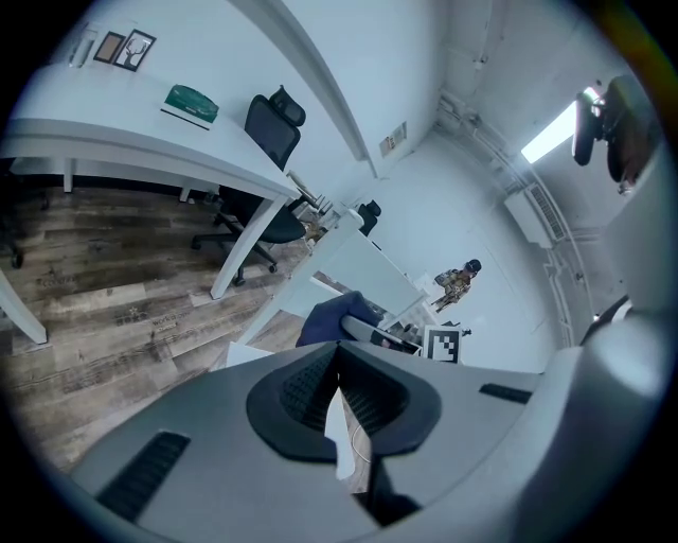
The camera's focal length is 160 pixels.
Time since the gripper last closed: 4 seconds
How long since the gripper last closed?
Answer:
4 seconds
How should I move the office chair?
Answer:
Hold it by the backrest and roll it slowly on its casters, keeping clear of the desk legs.
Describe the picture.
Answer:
A fisheye view past a gripper shows a white office with desks, a black office chair, a wood-look floor and a person in the background.
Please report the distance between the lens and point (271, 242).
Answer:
33.9 in.
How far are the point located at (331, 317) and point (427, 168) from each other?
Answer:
126.4 in.
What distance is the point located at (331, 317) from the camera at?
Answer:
10.9 in.
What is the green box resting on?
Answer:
A white desk
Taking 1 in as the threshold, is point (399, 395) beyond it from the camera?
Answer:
Yes.
